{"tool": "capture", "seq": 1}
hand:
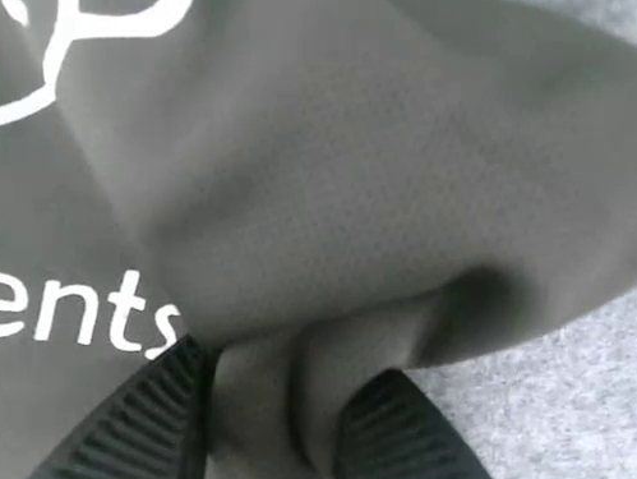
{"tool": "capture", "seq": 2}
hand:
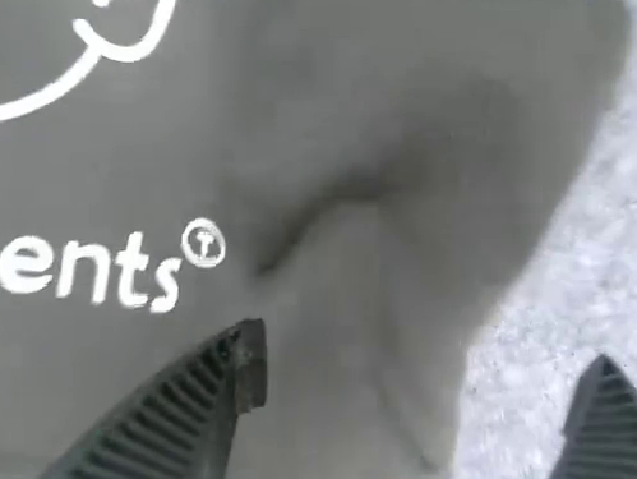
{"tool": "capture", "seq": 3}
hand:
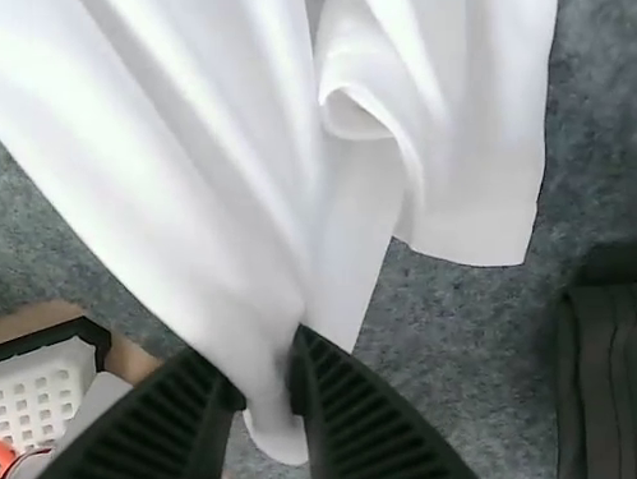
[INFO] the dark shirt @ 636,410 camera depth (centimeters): 20.5
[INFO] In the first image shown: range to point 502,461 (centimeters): 15.8
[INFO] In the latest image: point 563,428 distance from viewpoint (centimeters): 21.1
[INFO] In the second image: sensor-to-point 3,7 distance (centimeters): 13.9
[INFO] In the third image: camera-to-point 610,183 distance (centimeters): 19.1
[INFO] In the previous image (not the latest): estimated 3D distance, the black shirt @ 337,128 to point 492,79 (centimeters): 4.3
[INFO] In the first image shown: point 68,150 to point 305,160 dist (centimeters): 4.9
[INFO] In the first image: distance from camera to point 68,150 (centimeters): 11.4
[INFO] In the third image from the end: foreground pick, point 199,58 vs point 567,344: point 199,58
